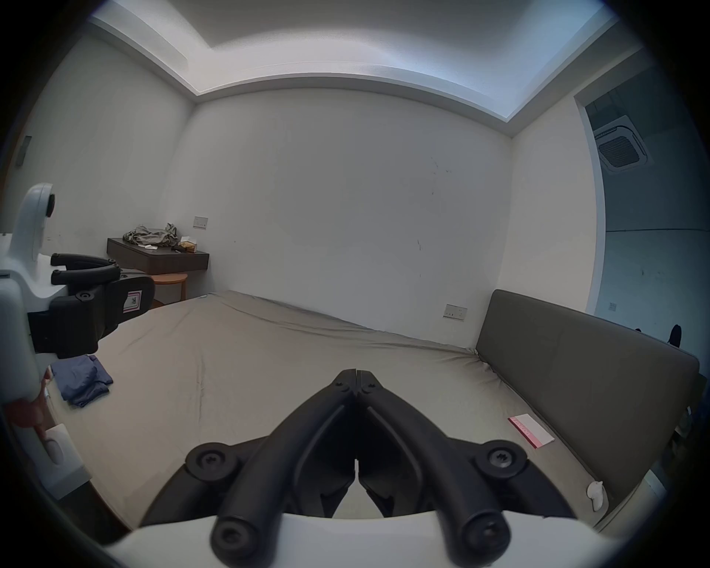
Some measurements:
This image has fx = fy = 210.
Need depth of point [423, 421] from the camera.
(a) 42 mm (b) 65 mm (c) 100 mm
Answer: b
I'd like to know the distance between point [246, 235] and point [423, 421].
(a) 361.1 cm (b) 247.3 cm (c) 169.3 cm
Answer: c
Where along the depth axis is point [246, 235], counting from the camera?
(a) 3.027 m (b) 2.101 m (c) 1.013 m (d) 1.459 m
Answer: d
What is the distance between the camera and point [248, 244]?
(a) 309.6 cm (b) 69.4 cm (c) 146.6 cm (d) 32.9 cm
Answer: c
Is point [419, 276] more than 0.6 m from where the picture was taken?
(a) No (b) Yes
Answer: b
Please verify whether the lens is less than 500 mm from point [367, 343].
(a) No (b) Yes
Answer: a
